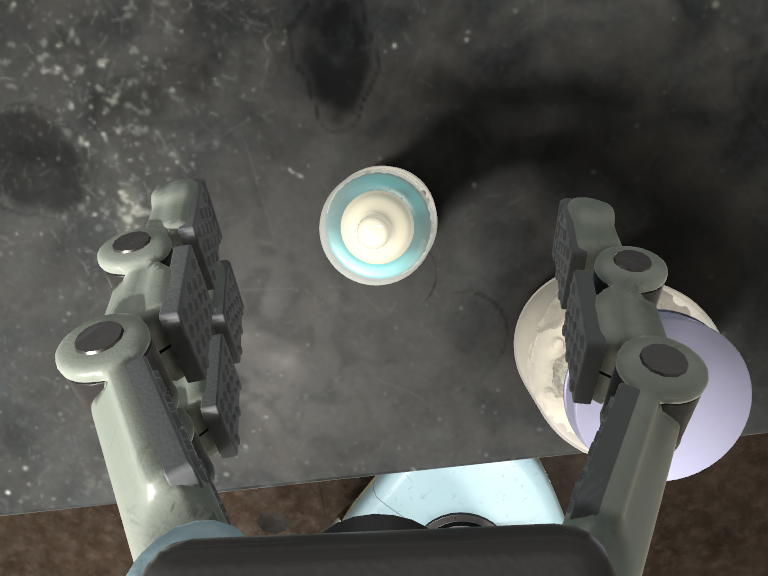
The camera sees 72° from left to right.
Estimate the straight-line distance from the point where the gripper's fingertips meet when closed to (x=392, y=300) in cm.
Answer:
18.6

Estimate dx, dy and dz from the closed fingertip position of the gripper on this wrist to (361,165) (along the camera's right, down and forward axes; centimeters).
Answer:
(-1.5, -6.2, 17.1)

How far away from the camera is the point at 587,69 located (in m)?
0.300

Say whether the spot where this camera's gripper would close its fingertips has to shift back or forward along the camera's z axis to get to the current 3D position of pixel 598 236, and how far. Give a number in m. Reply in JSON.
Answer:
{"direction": "back", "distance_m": 0.020}

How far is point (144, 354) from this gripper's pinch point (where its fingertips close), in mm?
73

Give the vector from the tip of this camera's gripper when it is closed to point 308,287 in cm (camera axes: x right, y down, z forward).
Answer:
(-4.9, 1.1, 18.6)

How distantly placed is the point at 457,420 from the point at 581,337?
0.252 meters

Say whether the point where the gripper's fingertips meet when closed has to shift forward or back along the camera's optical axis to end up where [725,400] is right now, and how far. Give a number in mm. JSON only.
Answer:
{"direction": "forward", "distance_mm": 81}

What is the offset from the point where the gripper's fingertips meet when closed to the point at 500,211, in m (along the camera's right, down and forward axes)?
(0.068, -0.035, 0.172)

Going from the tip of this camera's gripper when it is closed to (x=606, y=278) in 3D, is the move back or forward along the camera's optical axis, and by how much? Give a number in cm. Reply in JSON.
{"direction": "back", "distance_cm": 3.1}

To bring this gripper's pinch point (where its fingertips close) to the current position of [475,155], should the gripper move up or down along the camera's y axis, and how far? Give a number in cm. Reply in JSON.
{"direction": "up", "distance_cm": 6.7}

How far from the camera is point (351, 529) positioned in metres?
0.038

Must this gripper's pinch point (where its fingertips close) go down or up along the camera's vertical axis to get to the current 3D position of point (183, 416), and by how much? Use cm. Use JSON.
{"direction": "down", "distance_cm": 3.8}

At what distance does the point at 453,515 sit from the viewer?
3.304 ft

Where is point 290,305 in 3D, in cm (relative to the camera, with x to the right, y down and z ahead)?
(-5.9, 1.1, 33.4)

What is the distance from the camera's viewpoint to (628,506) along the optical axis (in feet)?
0.250

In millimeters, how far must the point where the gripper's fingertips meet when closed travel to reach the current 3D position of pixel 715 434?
182

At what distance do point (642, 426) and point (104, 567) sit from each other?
1659 millimetres

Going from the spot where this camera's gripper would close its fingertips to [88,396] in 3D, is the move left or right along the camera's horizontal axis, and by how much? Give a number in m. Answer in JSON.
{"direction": "left", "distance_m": 0.051}

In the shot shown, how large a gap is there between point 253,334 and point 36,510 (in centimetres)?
20.6
